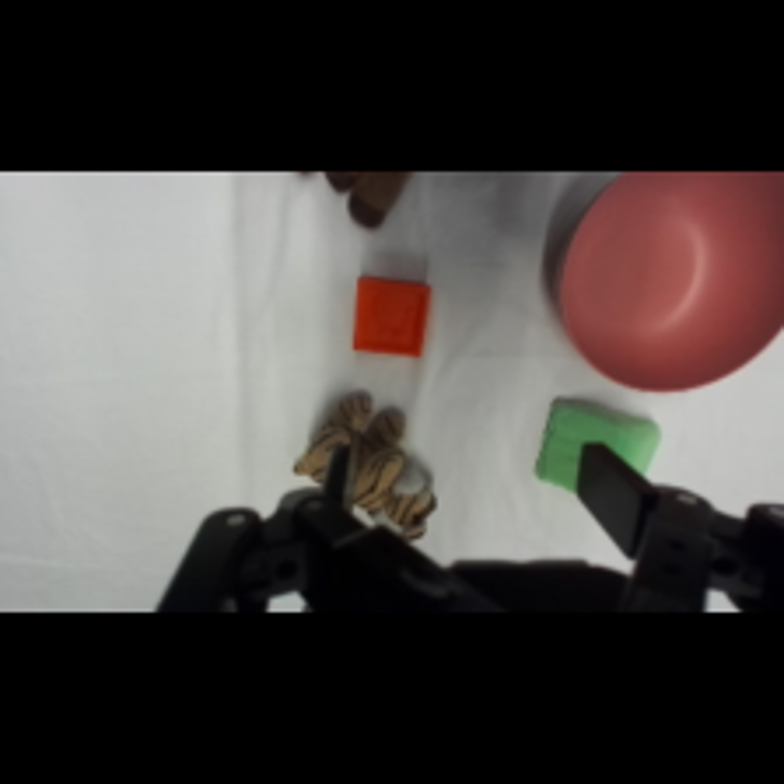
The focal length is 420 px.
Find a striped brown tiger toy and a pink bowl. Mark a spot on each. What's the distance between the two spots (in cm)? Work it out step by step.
Striped brown tiger toy: pixel (386, 484), depth ≈ 36.6 cm
Pink bowl: pixel (673, 281), depth ≈ 36.4 cm
Offset in the image plane ≈ 30.3 cm
Depth offset = 36.6 - 36.4 = 0.2 cm
Straight-line distance = √(offset in the image plane² + depth offset²) = √(30.3² + 0.2²) = 30.3 cm
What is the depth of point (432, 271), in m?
0.369
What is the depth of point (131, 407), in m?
0.413
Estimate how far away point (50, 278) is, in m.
0.377
